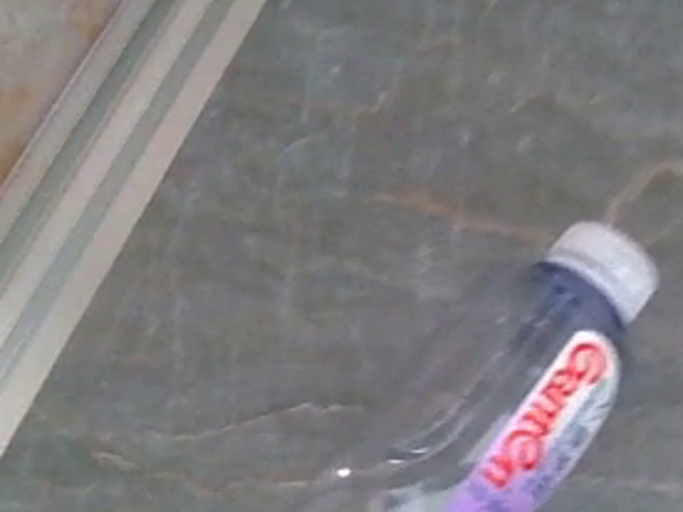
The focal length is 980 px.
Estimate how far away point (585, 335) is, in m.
0.259
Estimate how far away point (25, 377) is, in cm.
30.9
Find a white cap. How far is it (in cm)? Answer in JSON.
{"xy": [600, 253], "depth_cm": 27.9}
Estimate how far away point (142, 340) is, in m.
0.313
